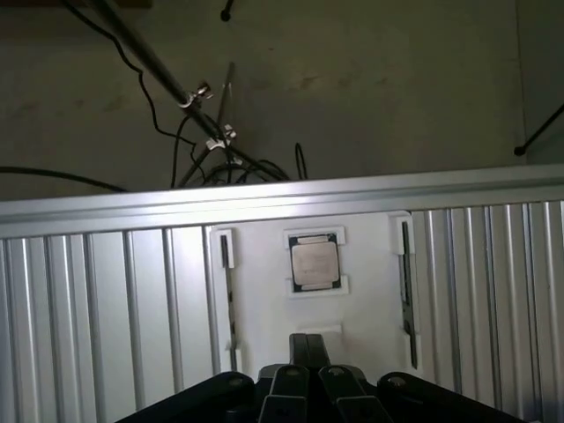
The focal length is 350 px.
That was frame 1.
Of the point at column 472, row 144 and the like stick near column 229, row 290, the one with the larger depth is the point at column 472, row 144.
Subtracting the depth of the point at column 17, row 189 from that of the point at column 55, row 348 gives -33.2 inches.
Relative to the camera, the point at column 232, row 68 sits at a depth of 47.1 inches.
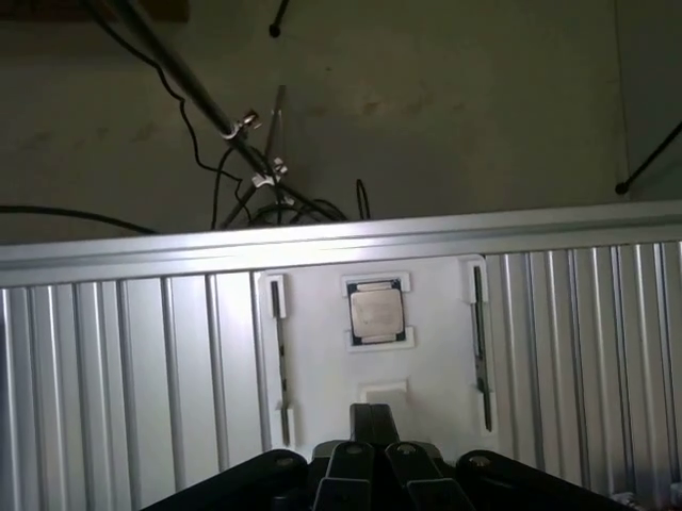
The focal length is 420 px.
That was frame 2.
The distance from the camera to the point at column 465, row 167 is 48.7 inches.
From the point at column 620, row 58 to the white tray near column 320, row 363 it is 56.2 inches.
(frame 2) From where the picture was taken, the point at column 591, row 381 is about 14.6 inches away.
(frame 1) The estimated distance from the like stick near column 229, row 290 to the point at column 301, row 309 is 2.8 inches.
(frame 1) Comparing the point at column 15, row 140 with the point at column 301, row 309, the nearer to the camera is the point at column 301, row 309.
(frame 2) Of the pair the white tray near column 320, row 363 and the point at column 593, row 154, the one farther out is the point at column 593, row 154.
